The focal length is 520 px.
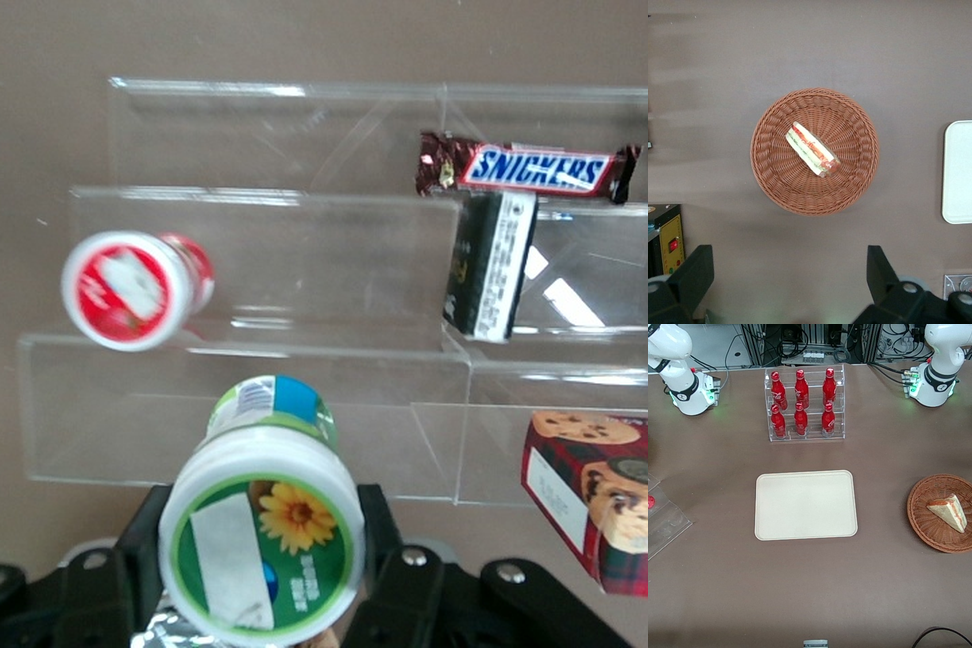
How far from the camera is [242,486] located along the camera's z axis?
127mm

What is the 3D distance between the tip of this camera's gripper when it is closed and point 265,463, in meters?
0.033

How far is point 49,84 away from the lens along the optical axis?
37.7 cm

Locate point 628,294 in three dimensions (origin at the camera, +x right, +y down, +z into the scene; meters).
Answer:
(0.213, -0.020, 0.372)

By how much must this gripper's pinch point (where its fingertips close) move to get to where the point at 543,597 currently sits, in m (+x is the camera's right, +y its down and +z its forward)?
(0.055, -0.005, -0.061)

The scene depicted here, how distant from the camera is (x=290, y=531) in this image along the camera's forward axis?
129 millimetres

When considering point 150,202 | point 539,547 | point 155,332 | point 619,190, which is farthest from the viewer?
point 539,547

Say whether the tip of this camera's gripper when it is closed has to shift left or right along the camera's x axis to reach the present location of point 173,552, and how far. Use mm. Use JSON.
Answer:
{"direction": "left", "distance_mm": 21}

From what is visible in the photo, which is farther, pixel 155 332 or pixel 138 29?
pixel 138 29

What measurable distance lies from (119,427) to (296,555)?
0.180 m

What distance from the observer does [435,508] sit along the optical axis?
43.7 centimetres

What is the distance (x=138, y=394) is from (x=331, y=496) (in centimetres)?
18.2

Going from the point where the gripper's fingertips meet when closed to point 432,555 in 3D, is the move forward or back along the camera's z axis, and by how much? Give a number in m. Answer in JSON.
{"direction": "back", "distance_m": 0.050}

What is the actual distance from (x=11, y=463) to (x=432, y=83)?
0.455m

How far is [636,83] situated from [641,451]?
0.952 feet

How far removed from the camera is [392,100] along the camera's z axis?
380 millimetres

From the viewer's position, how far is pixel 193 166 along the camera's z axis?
387 millimetres

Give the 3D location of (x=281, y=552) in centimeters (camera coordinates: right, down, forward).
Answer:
(-1.1, 5.7, 12.9)

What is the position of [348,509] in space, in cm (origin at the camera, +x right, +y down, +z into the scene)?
(0.6, 4.6, 12.9)

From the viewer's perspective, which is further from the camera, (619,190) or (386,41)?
(386,41)

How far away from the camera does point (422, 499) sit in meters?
0.281

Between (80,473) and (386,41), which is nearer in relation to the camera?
(80,473)

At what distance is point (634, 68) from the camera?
14.89 inches

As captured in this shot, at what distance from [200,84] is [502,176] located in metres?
0.225

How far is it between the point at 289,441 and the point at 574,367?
7.42 inches

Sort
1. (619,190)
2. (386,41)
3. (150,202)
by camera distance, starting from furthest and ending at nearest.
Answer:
(386,41)
(619,190)
(150,202)

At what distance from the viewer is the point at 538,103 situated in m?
0.382
